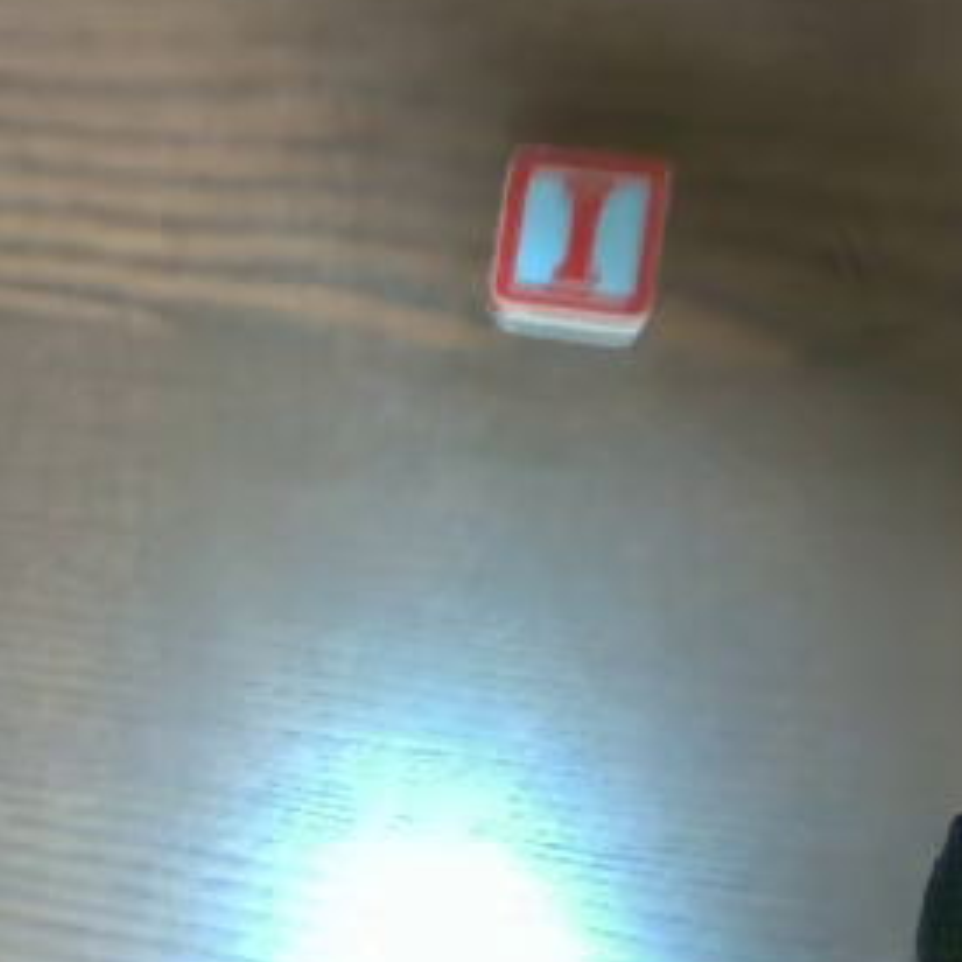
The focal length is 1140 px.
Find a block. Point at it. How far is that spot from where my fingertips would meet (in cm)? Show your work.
Where the fingertips would meet: pixel (382, 869), depth ≈ 9.5 cm
Block: pixel (582, 197), depth ≈ 21.3 cm
Forward = object depth - fingertip depth = 21.3 - 9.5 = 11.8 cm
Right of the fingertips ≈ 3.6 cm
Down from the fingertips ≈ -8.4 cm
Total distance = sqrt(forward^2 + right^2 + down^2) = sqrt(11.8^2 + 3.6^2 + (-8.4)^2) = 14.9 cm
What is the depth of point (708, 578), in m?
0.24
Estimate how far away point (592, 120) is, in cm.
24.3
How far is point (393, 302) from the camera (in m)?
0.25
